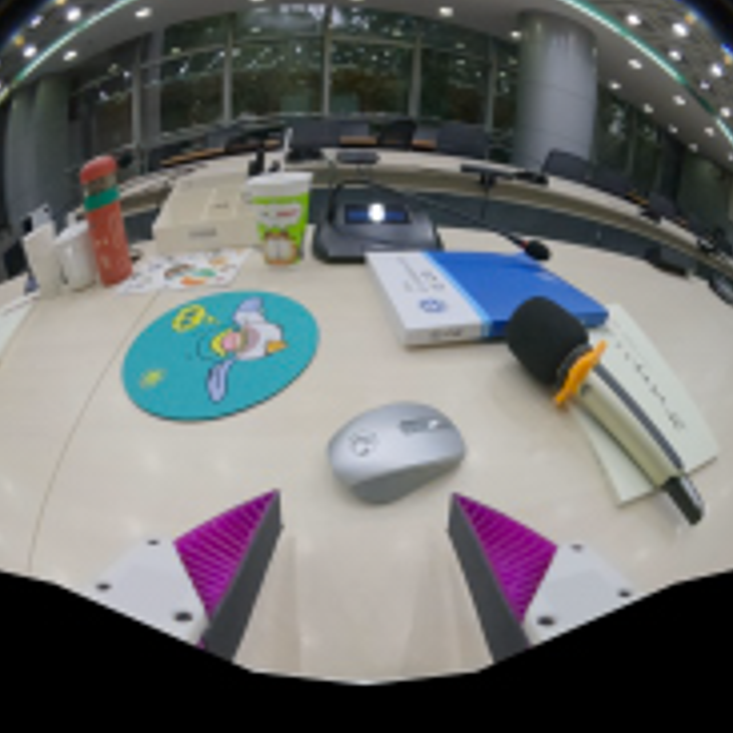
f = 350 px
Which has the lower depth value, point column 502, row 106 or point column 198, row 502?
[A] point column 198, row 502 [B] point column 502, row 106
A
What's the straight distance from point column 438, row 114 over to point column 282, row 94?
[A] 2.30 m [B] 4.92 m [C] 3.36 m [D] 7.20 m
A
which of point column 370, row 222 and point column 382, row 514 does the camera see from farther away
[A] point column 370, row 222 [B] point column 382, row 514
A
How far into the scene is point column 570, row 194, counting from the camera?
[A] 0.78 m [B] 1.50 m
B
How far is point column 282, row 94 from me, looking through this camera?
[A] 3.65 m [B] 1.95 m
A
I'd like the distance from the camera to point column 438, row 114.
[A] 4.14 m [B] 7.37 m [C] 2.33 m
A
